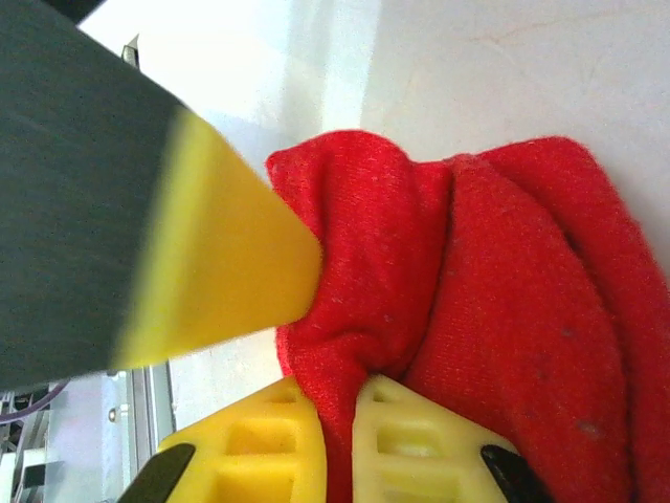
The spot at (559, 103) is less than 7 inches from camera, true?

Yep.

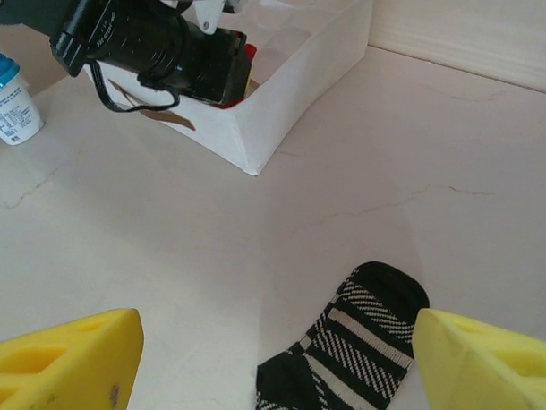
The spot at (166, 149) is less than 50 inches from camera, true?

Yep.

